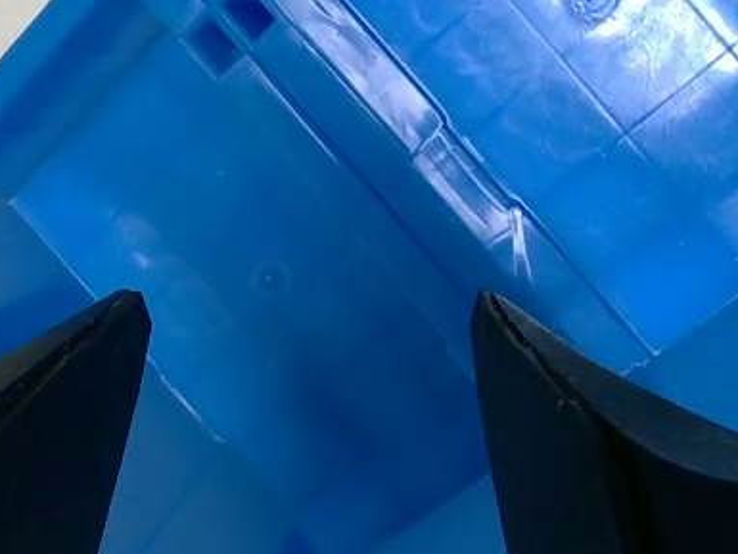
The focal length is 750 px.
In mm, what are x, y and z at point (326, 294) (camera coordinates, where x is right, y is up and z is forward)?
(-16, -6, 285)

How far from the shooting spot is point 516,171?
261mm

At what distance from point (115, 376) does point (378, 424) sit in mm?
176

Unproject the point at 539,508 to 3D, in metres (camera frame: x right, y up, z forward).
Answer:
(0.023, -0.032, 0.106)

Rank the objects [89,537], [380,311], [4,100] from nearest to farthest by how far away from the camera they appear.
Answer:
[89,537]
[4,100]
[380,311]

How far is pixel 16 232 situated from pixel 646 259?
0.233 metres

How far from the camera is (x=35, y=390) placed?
0.095 metres

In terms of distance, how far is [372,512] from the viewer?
0.305 metres

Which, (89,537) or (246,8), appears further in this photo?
(246,8)

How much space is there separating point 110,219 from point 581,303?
0.181 meters

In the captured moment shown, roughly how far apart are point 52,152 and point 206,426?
0.124 metres

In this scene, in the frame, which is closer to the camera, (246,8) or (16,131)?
(246,8)

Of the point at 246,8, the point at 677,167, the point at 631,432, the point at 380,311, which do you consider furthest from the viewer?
the point at 380,311

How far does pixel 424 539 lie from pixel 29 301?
169 millimetres

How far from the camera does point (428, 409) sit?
0.290m

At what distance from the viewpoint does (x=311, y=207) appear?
277 mm

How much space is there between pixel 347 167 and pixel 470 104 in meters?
0.110

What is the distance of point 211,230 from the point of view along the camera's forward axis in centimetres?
28.6

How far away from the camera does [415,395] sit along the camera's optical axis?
289 millimetres

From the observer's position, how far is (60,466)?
0.106 m

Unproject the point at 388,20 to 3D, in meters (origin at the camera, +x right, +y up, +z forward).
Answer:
(0.007, 0.088, 0.253)

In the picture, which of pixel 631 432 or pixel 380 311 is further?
pixel 380 311

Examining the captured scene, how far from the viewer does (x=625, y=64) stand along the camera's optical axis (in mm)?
246
